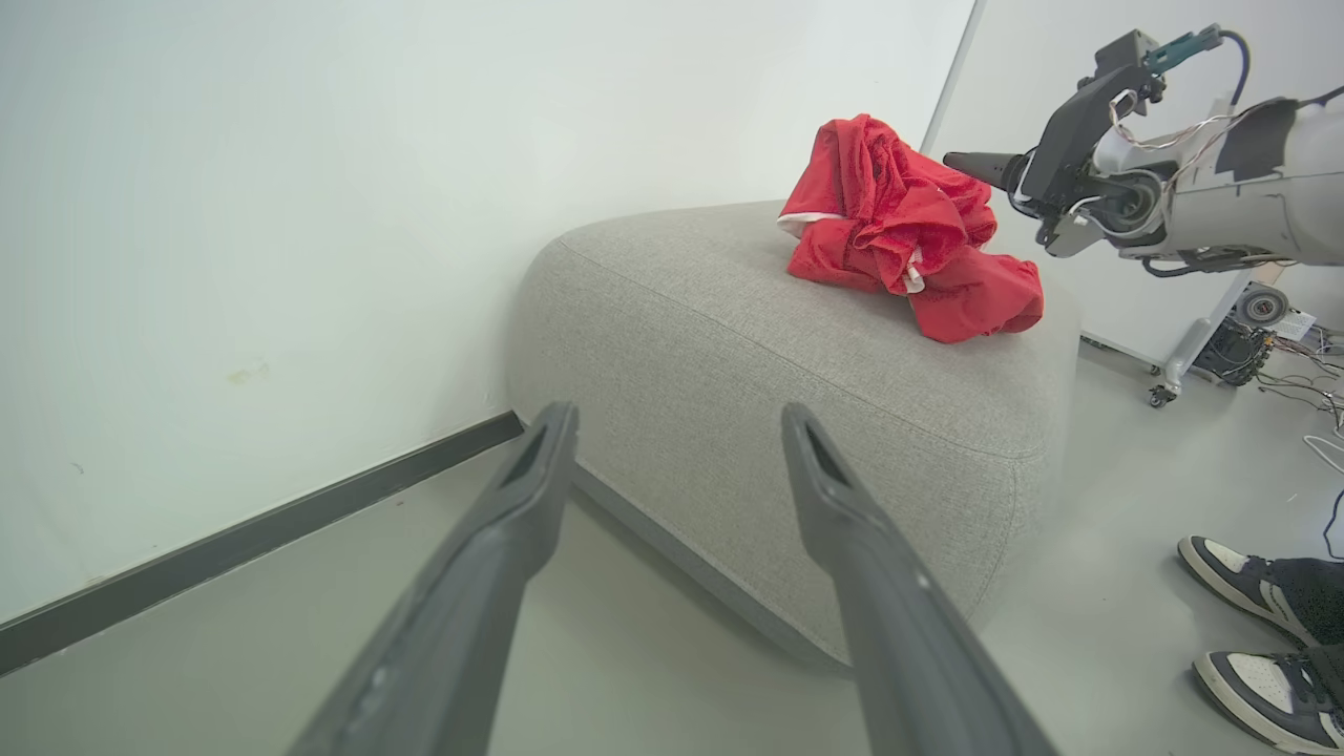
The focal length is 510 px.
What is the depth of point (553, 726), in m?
0.458
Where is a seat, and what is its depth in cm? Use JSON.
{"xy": [735, 347], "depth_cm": 43.9}
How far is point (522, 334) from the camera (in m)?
0.577
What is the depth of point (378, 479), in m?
0.604
